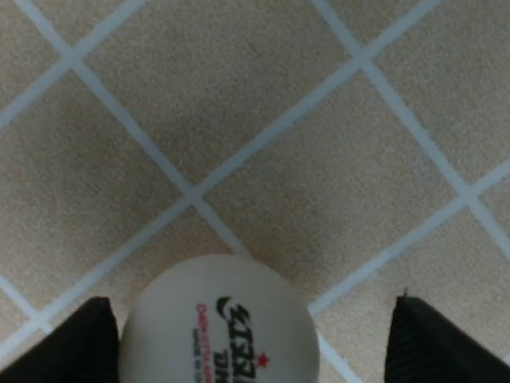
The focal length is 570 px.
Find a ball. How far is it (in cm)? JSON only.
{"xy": [221, 356], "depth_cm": 9.9}
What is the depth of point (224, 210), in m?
0.13
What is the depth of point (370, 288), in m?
0.13
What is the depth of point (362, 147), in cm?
12.7
